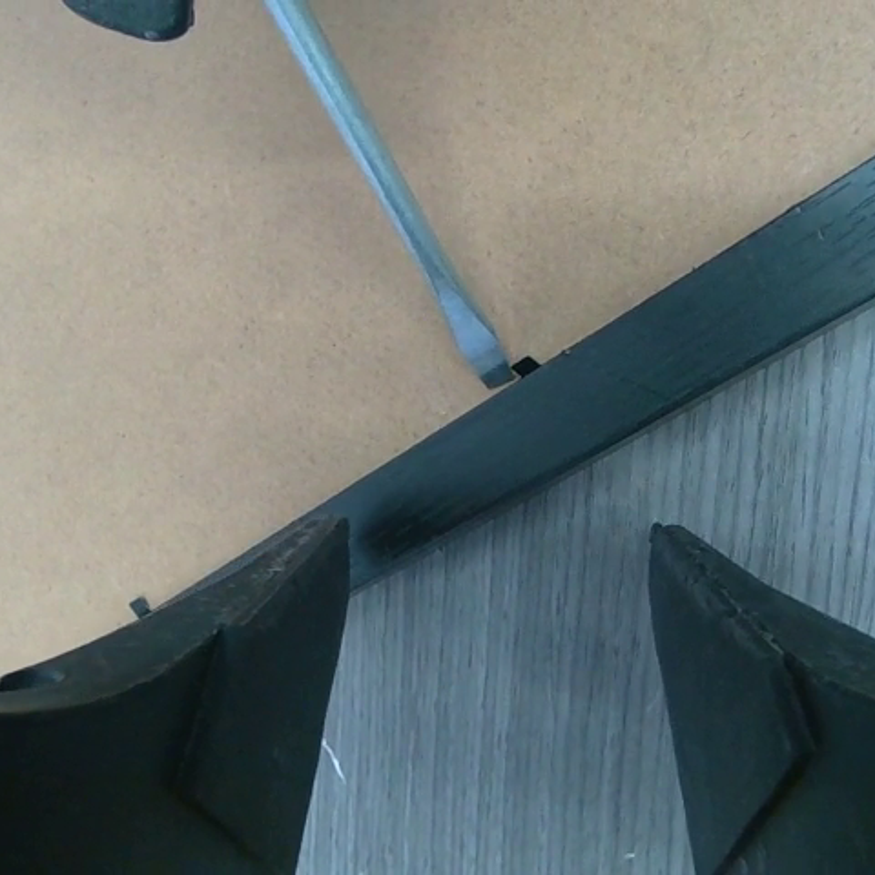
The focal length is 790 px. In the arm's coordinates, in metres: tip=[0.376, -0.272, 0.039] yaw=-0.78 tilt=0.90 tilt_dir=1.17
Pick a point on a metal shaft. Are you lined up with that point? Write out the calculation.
Metal shaft: at (314, 41)
Going straight down, the gripper lands at: (535, 522)
Gap right in the picture ≈ -0.038 m
Gap up in the picture ≈ 0.097 m
Picture right, in the arm's axes = (cos(yaw), sin(yaw)) = (cos(-0.78), sin(-0.78)) = (0.711, -0.703)
Picture up, in the arm's axes = (-sin(yaw), cos(yaw)) = (0.703, 0.711)
Move = gap right * picture right + gap up * picture up = -0.038 * (0.711, -0.703) + 0.097 * (0.703, 0.711) = (0.041, 0.096) m
New position = tip + move = (0.376, -0.272) + (0.041, 0.096) = (0.417, -0.176) m
Length of the move = sqrt(0.041^2 + 0.096^2) = 0.104 m
Lined up (within 0.02 m)? 0.104 >= 0.02, so no
